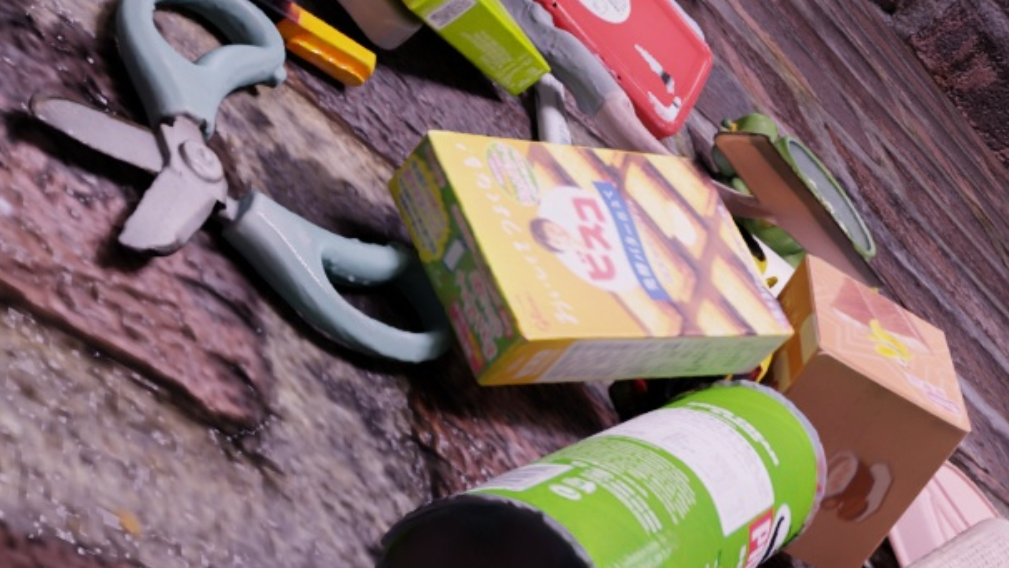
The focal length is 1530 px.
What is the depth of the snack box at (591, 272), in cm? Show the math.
Edges: (391, 181), (790, 333)
Physical size ≈ 15.5 cm
Apparent size = sqrt((790 - 391)^2 + (333 - 181)^2) = 427 px
Depth = focal length * physical size / apparent size = 1530 * 15.5 / 427 = 55.5 cm
